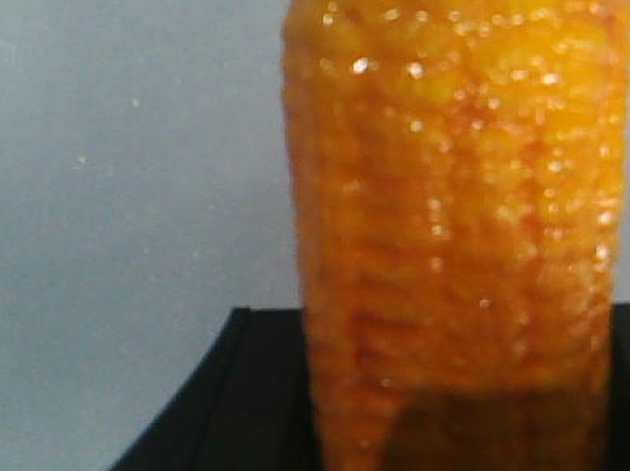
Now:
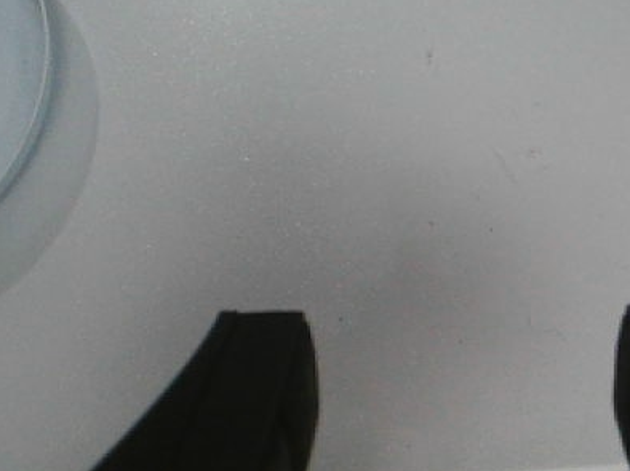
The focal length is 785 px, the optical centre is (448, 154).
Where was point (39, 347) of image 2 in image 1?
out of view
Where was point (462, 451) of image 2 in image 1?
out of view
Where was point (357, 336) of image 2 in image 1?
out of view
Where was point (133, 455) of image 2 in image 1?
on the gripper
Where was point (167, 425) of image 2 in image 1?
on the gripper
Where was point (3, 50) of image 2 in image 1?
out of view
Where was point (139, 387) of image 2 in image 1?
out of view
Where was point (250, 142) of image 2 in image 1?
out of view
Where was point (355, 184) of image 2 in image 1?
out of view
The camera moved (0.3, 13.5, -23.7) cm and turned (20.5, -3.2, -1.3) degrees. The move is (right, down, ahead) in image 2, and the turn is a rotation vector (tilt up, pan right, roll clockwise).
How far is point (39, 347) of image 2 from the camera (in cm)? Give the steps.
Match in image 1: out of view, so can't triangulate
Depth ≈ 31.5 cm
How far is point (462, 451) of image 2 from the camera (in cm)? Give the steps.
Match in image 1: out of view, so can't triangulate
Depth ≈ 30.3 cm
